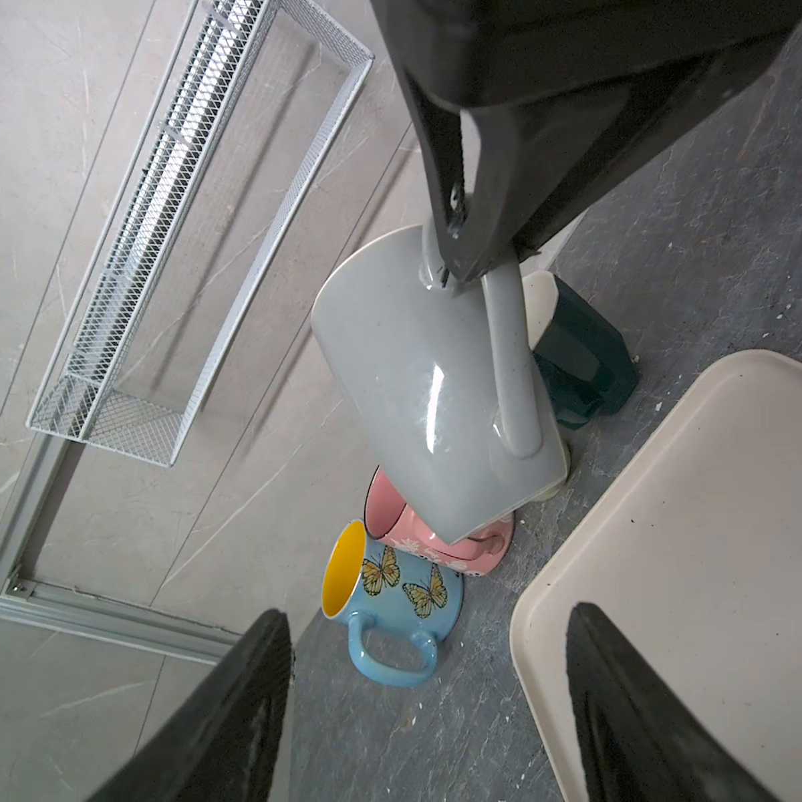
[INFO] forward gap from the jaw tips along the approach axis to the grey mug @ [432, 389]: 0.07 metres
